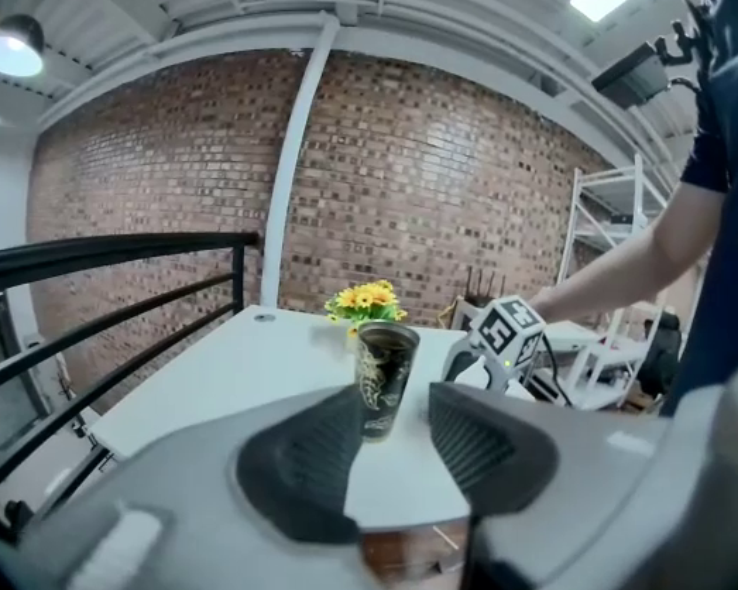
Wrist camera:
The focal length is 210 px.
What's the depth of the point at (x=318, y=277) in this frame in m? Tell me briefly.
=> 1.29 m, roughly.
What's the depth of the point at (x=257, y=116) in this frame in m? Tell me briefly.
=> 0.99 m, roughly.
What's the depth of the point at (x=247, y=143) in this frame in m? Tell me briefly.
=> 1.04 m, roughly.
What's the depth of the point at (x=500, y=263) in this frame in m? Tell me briefly.
=> 1.30 m, roughly.
